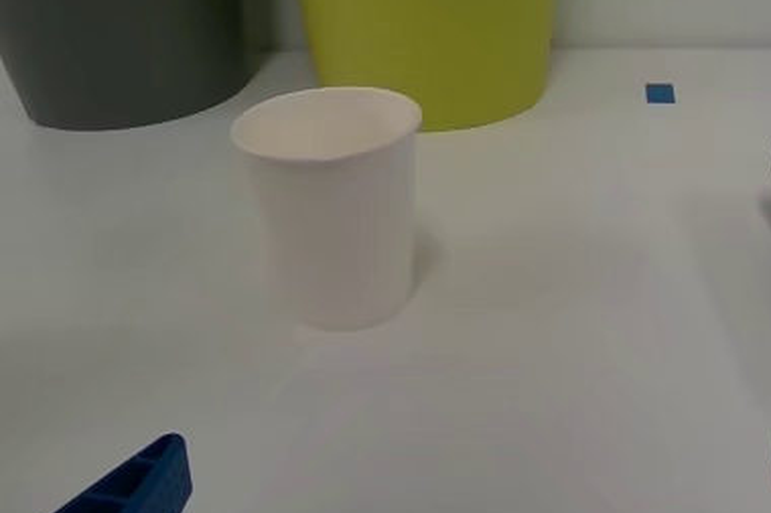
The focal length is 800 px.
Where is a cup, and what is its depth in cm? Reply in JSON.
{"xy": [331, 203], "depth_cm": 28.6}
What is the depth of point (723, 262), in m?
0.360
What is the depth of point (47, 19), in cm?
48.3
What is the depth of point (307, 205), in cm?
28.6
